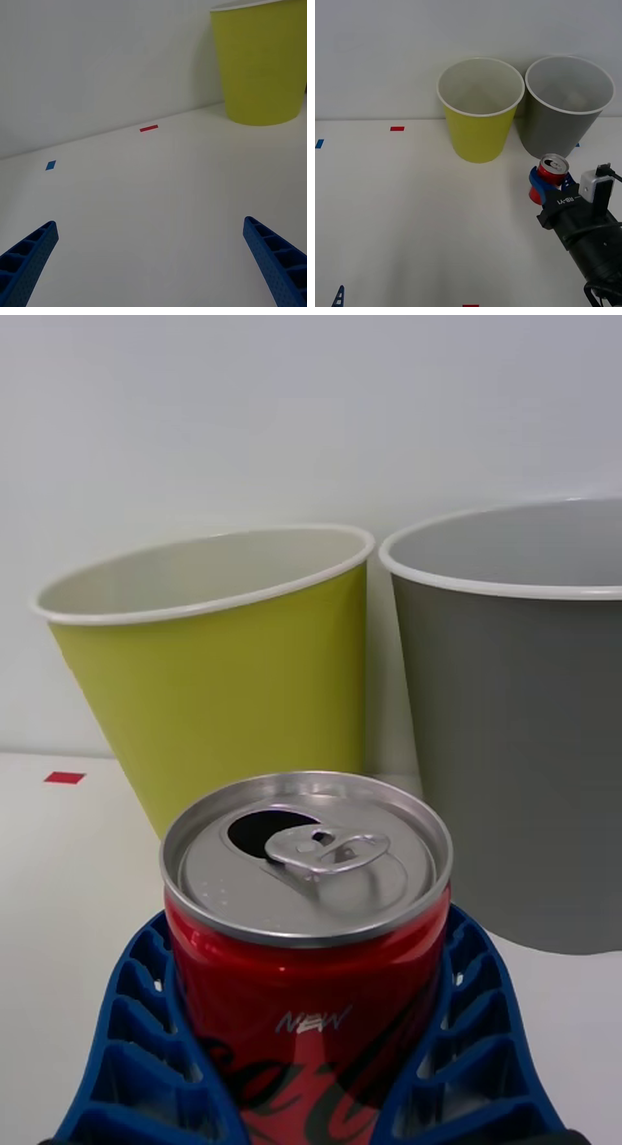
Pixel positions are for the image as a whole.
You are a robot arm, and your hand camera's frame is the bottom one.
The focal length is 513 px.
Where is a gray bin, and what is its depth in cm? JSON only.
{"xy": [519, 743], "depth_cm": 23.0}
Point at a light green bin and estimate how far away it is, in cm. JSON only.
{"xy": [219, 677], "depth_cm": 25.3}
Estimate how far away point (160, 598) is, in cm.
40.0
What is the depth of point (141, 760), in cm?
30.2
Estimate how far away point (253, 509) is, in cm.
39.3
